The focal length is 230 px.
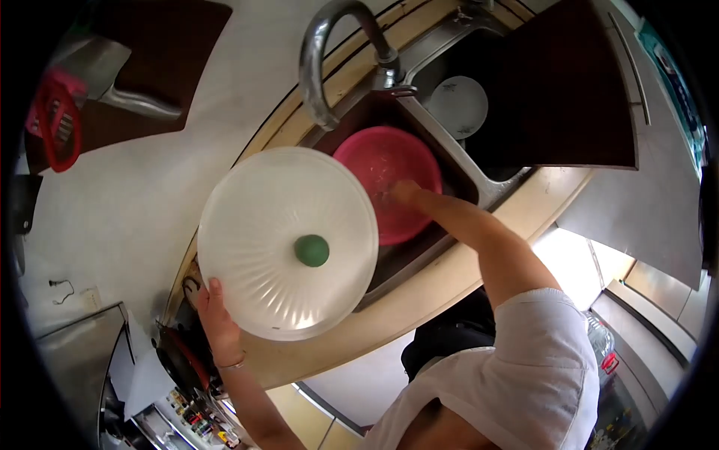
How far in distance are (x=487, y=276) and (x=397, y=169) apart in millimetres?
384

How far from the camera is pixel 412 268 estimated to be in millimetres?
454

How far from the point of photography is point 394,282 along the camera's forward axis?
0.466 meters

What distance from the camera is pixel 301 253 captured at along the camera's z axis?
31.9 centimetres

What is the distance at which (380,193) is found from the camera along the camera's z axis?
1.783 ft

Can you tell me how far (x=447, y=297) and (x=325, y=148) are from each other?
16.78 inches

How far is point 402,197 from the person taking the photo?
52.3 cm

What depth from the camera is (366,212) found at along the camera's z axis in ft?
1.459

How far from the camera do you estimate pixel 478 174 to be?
407 mm

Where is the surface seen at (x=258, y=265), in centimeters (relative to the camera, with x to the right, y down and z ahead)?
(-15.3, 6.8, 30.0)

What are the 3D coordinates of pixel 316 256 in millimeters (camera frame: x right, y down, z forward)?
(-69, 54, 316)

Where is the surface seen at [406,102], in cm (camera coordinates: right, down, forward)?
(8.2, -23.2, 42.0)

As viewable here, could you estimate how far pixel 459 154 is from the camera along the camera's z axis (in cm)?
41.3

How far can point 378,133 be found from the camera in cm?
54.7
